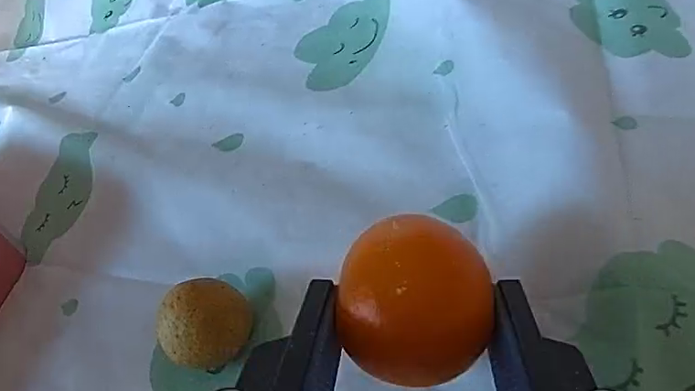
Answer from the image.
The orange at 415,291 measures 0.030 m across.
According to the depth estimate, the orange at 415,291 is 0.102 m from the camera.
